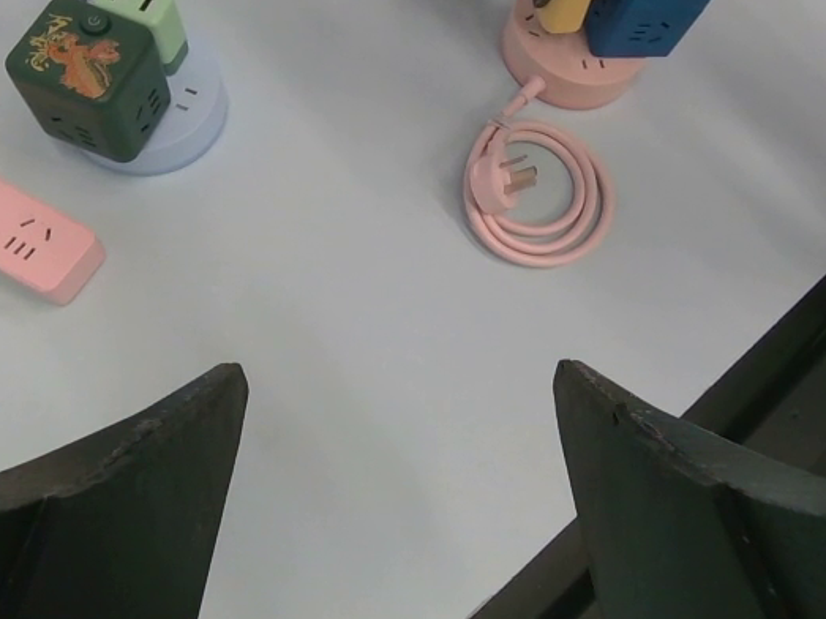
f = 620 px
whats the distance gripper tips -> the long pink power strip
Give it in cm. Just the number. Answer: 28.5
how far forward must the claw go to be level with the blue cube
Give it in cm. Just the number. Answer: 30.5
The yellow plug — how far ahead of the fingertips along the approach axis in cm? Just the number. Answer: 30.7
Ignoring left-right and up-down, how far ahead of the fingers along the gripper's axis is the dark green cube socket in cm? Just the number. Answer: 20.3
You're trying to reach the blue cube. Move left or right? Answer: right
Q: lateral offset of the dark green cube socket from the end effector's fingertips. Give it in cm. Just the number. Count right as positive. Answer: -15.6
